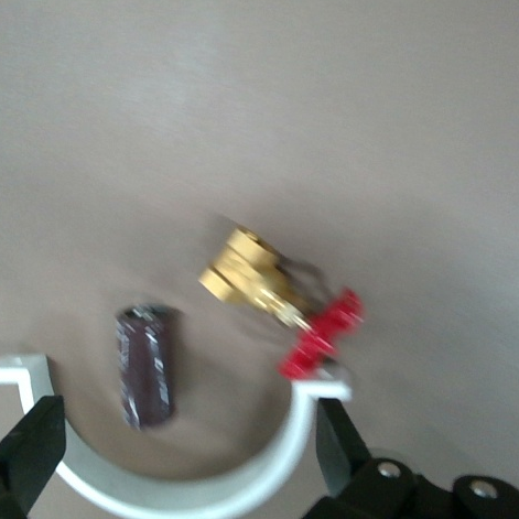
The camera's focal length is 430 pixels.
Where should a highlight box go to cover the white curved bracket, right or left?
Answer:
left
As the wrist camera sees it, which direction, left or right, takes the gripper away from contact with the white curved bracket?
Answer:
right
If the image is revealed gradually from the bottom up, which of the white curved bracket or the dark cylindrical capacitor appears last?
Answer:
the dark cylindrical capacitor
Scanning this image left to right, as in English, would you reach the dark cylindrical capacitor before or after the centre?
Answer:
before
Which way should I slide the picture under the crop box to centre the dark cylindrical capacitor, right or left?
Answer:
right
